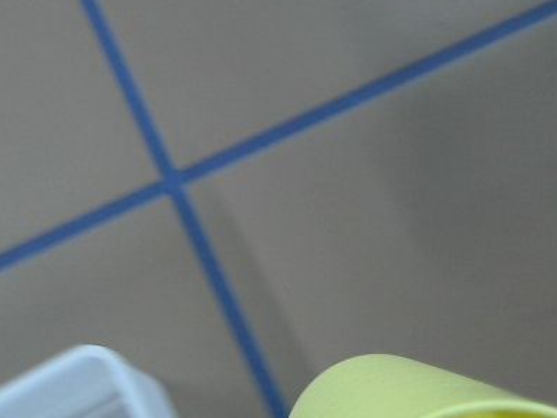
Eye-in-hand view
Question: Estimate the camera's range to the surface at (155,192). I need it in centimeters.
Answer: around 38.5 cm

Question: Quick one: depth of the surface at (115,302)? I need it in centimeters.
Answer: around 37.2 cm

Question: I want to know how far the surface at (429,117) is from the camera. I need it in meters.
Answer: around 0.389 m

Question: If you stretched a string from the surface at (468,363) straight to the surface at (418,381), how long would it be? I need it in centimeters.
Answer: around 18.3 cm

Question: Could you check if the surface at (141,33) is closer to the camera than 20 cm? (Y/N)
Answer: N

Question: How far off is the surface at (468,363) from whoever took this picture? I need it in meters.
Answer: around 0.356 m

